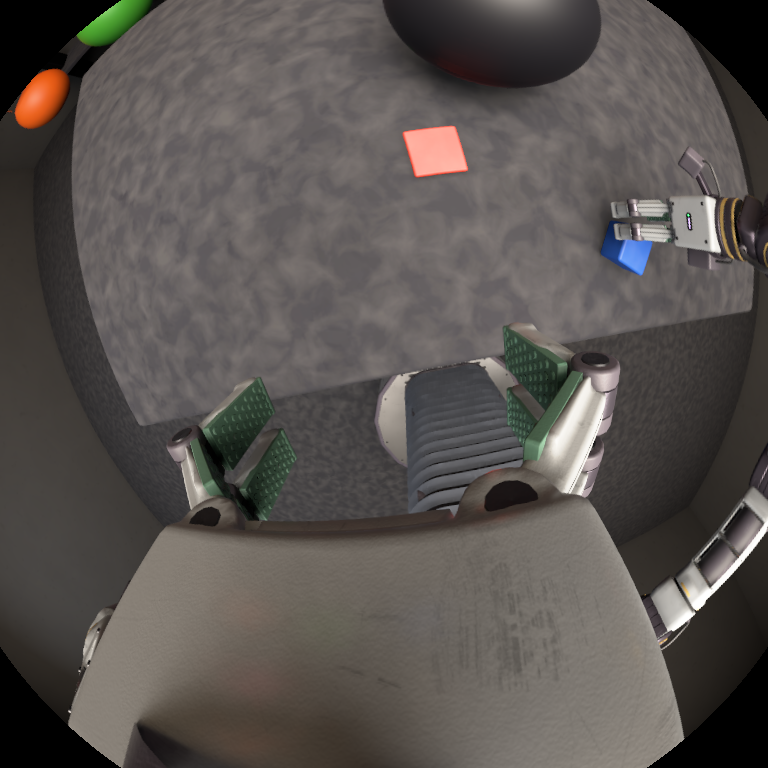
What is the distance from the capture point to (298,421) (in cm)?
139.3

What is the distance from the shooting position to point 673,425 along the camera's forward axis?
1314mm

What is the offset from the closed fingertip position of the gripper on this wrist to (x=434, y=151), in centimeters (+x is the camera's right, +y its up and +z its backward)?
(6.1, 29.5, -13.1)

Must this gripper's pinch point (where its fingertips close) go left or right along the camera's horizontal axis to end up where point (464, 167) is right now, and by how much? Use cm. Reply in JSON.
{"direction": "right", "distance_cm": 9.9}

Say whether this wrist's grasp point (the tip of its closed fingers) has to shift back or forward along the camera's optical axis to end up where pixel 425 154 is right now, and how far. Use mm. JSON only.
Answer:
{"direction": "forward", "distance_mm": 134}

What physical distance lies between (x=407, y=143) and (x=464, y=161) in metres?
0.074

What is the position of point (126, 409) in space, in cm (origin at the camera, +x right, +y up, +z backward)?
(-192.9, -19.1, -146.9)

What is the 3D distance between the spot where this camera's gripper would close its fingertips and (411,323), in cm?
25.9

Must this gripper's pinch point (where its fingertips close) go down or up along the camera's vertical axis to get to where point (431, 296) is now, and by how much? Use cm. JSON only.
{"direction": "up", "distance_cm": 12.2}

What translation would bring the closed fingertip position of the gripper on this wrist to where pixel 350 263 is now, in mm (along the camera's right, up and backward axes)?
(-45, 163, -209)

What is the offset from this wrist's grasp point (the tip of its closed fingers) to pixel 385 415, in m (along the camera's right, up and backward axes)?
(0.004, -0.110, -0.917)

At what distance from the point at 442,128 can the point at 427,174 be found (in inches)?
2.89

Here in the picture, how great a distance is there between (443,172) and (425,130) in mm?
65

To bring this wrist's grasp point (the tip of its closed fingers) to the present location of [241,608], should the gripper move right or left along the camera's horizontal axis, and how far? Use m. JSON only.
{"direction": "left", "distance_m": 0.020}

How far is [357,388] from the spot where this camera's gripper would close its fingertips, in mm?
1171

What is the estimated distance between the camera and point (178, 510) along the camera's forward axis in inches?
76.69

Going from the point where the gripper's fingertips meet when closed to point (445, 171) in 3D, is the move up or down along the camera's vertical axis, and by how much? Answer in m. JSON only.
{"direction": "up", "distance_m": 0.270}

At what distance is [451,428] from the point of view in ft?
2.064

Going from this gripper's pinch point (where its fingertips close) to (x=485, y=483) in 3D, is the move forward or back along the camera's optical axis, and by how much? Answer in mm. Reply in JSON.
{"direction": "back", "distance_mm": 89}

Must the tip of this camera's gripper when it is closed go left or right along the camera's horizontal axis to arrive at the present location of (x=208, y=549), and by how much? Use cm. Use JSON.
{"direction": "left", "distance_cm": 3.1}
